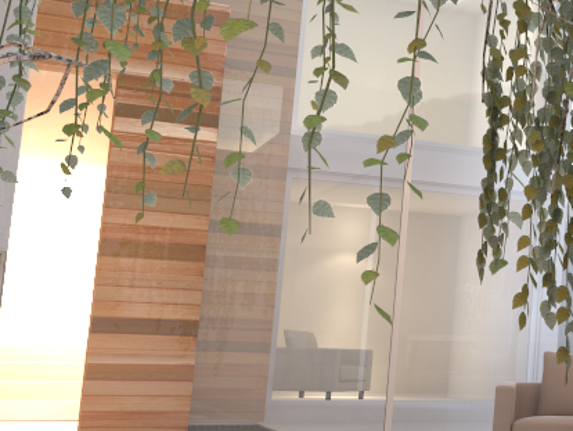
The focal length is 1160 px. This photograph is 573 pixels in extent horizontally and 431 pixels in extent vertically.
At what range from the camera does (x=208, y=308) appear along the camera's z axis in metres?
3.35

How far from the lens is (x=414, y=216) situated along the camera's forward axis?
11.4 feet

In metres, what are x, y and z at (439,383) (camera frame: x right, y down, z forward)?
(0.43, 0.49, 3.45)

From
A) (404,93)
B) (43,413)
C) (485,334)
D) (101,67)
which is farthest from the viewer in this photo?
(485,334)

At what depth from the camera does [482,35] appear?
3.56 m

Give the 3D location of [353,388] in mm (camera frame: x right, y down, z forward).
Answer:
(190, 485, 3401)

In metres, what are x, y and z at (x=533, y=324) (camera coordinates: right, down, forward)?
(0.72, 0.33, 3.52)

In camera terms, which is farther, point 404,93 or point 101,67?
point 404,93

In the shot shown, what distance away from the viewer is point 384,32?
138 inches

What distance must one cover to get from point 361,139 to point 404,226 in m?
0.28

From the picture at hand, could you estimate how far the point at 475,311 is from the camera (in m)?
3.49

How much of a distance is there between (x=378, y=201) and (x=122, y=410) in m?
1.93

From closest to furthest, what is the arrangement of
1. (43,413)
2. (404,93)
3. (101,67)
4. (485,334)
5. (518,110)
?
(101,67) → (404,93) → (518,110) → (43,413) → (485,334)

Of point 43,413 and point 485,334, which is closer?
point 43,413

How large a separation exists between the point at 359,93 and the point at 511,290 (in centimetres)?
74

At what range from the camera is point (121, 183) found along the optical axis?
333 centimetres

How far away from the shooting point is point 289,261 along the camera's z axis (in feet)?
11.2

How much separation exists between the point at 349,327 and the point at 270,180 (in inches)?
18.2

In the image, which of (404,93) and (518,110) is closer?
(404,93)

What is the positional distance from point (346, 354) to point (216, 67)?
2.83ft

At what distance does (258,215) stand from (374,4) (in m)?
0.69

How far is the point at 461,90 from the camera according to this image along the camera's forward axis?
11.6 feet

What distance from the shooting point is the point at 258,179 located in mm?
3402
